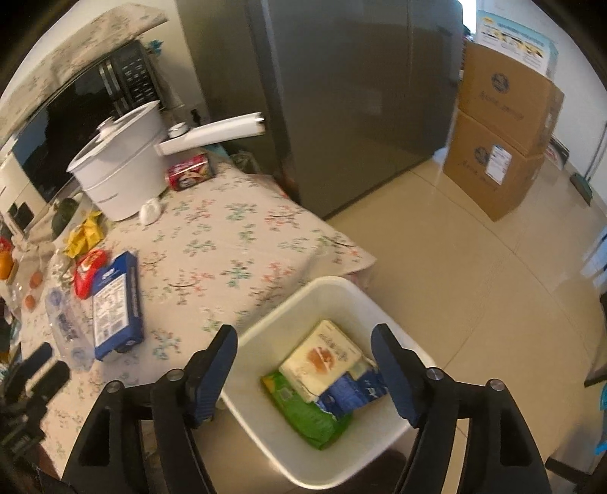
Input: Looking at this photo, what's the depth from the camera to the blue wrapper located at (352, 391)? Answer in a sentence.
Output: Seen from the camera, the blue wrapper located at (352, 391) lies at a depth of 13.7 in.
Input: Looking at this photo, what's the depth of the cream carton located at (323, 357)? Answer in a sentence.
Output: Seen from the camera, the cream carton located at (323, 357) lies at a depth of 15.3 in.
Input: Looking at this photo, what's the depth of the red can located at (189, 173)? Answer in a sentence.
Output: Seen from the camera, the red can located at (189, 173) lies at a depth of 14.5 in.
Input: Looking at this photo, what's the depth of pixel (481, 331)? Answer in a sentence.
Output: Seen from the camera, pixel (481, 331) lies at a depth of 18.8 in.
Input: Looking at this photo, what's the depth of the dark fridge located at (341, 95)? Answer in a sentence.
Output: Seen from the camera, the dark fridge located at (341, 95) lies at a depth of 15.6 in.
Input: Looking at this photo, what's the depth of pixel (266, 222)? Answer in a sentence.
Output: Seen from the camera, pixel (266, 222) lies at a depth of 12.5 in.
